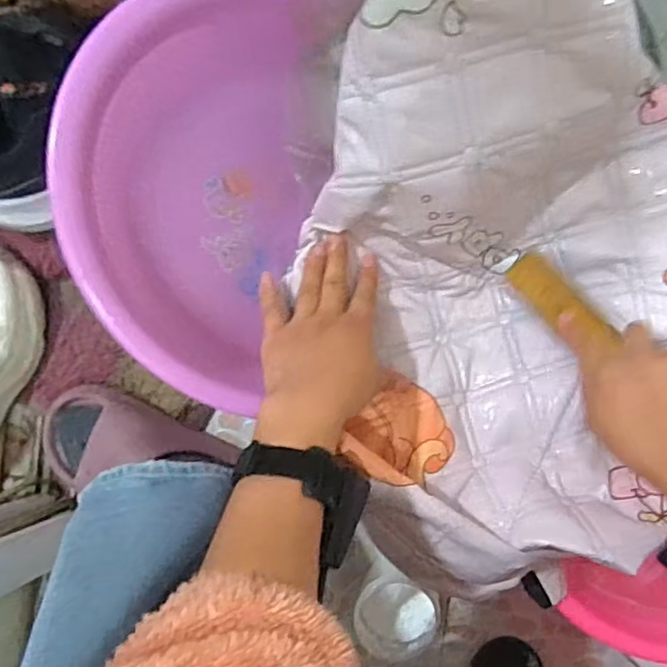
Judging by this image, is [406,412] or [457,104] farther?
[406,412]

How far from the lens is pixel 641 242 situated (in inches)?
18.22

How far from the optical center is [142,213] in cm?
57.6

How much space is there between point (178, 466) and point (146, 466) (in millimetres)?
24

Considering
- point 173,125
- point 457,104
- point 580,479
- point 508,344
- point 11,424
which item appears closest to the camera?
point 457,104

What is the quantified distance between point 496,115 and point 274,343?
226 millimetres

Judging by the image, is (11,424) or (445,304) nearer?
(445,304)

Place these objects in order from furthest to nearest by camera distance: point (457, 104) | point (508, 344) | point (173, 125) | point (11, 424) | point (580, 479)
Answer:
point (11, 424)
point (173, 125)
point (508, 344)
point (580, 479)
point (457, 104)

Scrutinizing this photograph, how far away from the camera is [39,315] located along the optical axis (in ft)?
2.17

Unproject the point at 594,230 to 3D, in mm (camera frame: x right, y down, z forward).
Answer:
(220, -86, 483)

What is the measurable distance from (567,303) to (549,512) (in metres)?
0.17

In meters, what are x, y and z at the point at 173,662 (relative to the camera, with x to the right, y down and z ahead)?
(-0.067, 0.144, 0.266)

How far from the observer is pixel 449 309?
21.26 inches

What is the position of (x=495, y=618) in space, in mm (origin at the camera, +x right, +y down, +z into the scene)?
(180, 319, 617)

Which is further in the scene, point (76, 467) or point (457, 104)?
point (76, 467)

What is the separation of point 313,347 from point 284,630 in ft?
0.72

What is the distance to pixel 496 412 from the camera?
0.50 meters

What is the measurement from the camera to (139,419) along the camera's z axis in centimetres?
64.7

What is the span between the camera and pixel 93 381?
667 millimetres

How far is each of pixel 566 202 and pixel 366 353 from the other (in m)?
0.21

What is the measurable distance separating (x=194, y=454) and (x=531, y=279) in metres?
0.37

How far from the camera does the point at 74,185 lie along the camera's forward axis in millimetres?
477

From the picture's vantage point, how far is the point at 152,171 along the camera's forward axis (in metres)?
0.58
